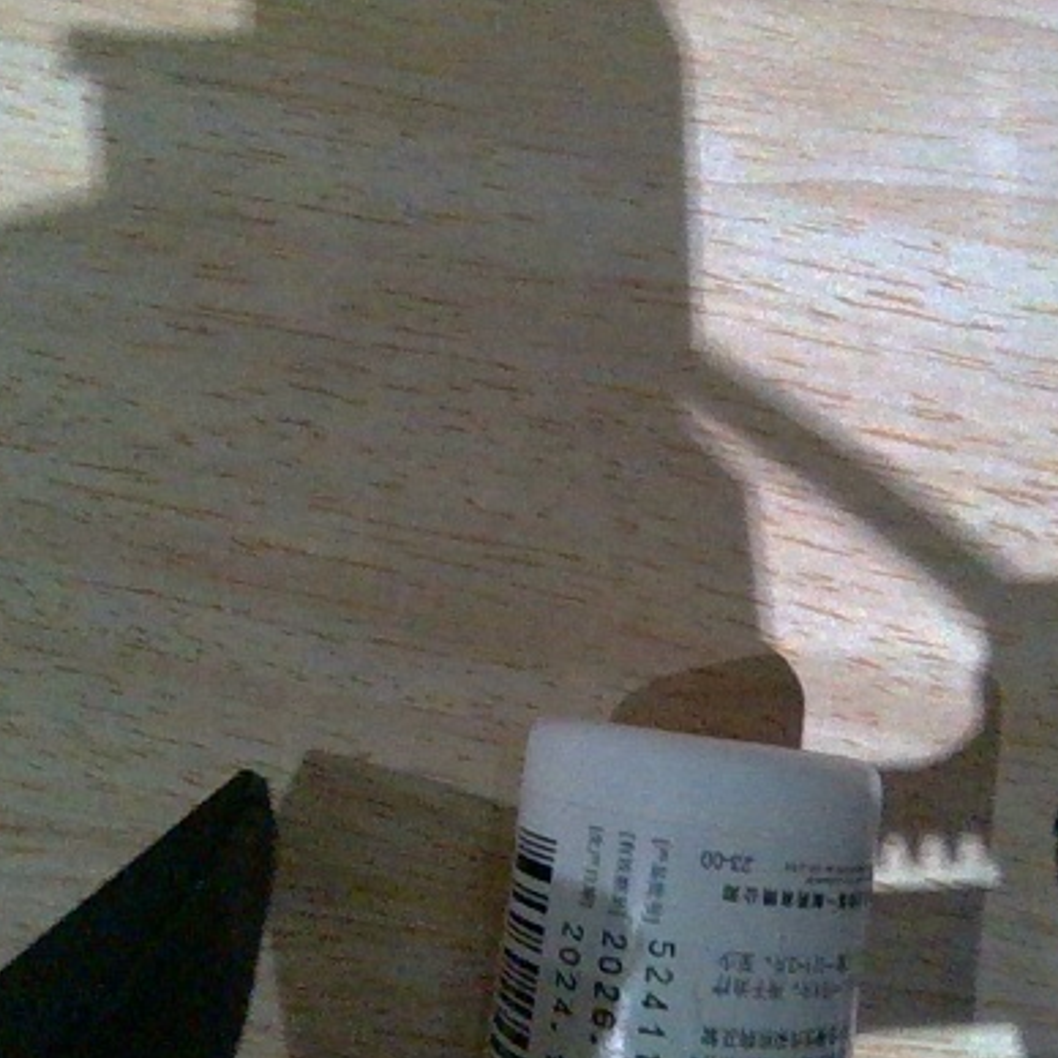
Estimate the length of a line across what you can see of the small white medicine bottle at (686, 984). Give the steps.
True size ≈ 2.9 cm
Edges: (499, 963), (857, 1004)
Apparent size = √((857 − 499)² + (1004 − 963)²) = 360 px
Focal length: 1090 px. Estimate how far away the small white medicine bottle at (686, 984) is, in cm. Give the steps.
Depth = focal length × true size / apparent size = 1090 × 2.9 / 360 = 8.8 cm
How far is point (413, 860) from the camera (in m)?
0.10
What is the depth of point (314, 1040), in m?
0.10
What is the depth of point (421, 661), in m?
0.11
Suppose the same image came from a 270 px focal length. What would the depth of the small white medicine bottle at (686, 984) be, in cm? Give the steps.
Depth = focal length × true size / apparent size = 270 × 2.9 / 360 = 2.2 cm
